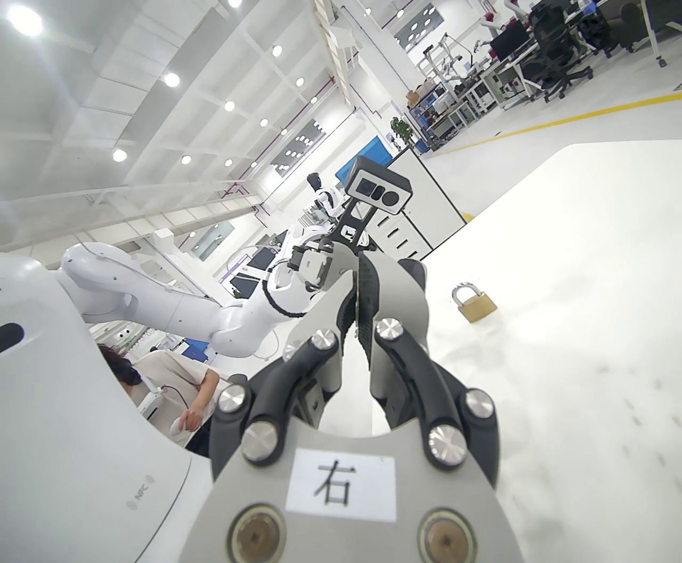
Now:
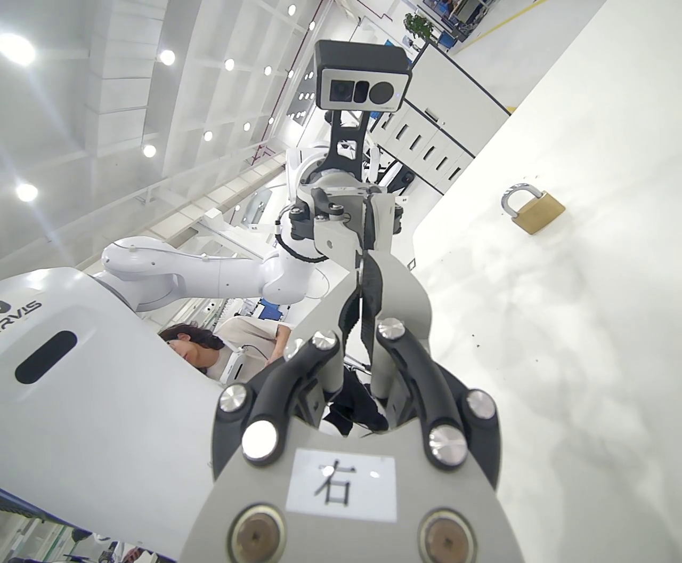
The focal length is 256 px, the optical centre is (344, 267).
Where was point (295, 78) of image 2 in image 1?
[287, 136]
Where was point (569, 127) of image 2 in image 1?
[505, 247]
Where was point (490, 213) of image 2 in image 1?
[441, 301]
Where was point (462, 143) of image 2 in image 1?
[422, 233]
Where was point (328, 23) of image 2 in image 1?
[328, 102]
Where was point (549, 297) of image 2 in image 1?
[482, 374]
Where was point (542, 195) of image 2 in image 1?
[481, 294]
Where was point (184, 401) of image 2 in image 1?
[117, 430]
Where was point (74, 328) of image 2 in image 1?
[24, 323]
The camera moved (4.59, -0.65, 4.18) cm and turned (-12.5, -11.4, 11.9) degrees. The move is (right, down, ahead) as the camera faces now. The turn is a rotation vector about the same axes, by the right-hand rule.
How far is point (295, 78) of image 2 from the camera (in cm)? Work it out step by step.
Match in image 1: (287, 136)
Lens distortion: small
With the camera's turn undone = (287, 136) rotated by (12.5, 11.4, -11.9) degrees = (300, 74)
Parallax in x = 300 − 295 = 5 px, too small to triangulate
Estimated depth ≈ 515.4 cm
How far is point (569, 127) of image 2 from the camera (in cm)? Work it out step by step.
Match in image 1: (505, 247)
Lens distortion: too large to triangulate
Estimated depth ≈ 31.4 cm
